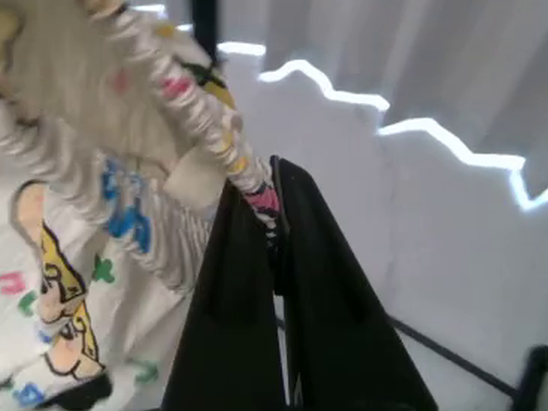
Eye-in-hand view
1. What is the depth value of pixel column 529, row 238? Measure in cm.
116.1
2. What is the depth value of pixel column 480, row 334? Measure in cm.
107.7
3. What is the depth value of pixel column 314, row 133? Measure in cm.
125.7
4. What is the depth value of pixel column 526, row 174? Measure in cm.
118.0
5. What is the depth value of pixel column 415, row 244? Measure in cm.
115.0
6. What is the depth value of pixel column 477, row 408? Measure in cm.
101.1
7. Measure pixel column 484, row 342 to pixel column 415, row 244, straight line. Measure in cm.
24.6
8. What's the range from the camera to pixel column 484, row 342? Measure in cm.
107.0
